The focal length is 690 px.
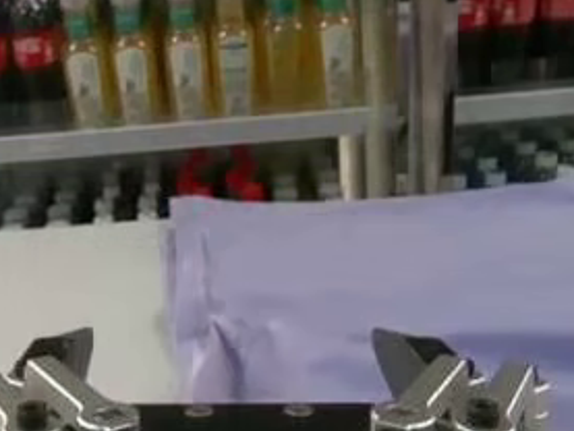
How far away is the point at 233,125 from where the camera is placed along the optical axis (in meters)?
0.97

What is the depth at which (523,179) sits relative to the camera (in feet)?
3.76

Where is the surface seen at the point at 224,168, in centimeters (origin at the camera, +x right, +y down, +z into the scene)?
(-10.7, -7.9, 114.3)

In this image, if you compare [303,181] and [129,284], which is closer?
[129,284]

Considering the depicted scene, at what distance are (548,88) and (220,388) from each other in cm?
87.3

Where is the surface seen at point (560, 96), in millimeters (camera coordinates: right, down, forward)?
(383, -171, 1021)

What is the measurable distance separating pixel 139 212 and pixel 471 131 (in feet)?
2.00

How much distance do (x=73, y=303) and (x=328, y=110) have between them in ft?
2.21

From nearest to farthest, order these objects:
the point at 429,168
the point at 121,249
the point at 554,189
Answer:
the point at 121,249
the point at 554,189
the point at 429,168

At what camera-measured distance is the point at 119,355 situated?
0.32 metres

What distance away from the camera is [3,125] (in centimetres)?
94.8

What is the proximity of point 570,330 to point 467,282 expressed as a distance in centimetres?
5.7

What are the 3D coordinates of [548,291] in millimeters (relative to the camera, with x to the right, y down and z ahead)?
(130, 38, 370)

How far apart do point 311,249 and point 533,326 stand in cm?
13.1

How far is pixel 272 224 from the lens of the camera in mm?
451

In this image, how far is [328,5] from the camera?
3.143 ft

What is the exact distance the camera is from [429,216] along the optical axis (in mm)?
458

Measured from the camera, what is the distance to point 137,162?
1216 millimetres

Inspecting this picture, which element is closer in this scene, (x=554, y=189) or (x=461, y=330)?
(x=461, y=330)

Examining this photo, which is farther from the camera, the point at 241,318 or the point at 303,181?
the point at 303,181

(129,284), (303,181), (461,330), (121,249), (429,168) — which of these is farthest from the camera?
(303,181)

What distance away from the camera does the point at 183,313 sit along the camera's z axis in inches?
13.99

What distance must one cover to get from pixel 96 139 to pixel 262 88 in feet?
0.82
